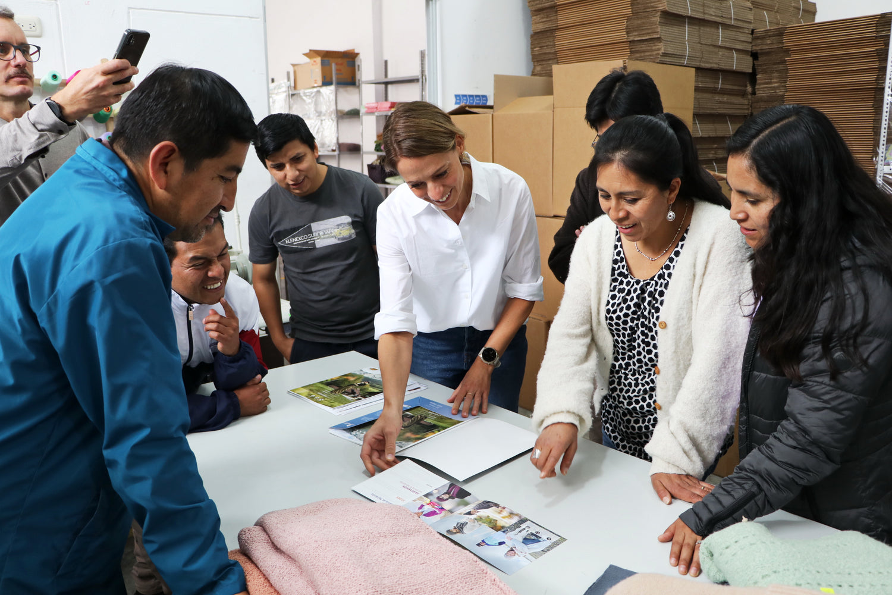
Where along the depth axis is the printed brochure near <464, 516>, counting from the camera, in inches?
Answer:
The depth is 59.8 in.
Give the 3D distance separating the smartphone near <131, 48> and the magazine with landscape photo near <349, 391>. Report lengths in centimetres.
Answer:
The distance is about 92.6 cm.
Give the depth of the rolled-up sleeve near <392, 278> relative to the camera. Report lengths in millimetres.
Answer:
It's 2031 mm away.
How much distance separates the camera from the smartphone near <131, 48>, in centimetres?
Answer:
Roughly 171.6 cm.
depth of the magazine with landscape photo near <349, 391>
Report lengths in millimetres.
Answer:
Depth: 2107 mm.
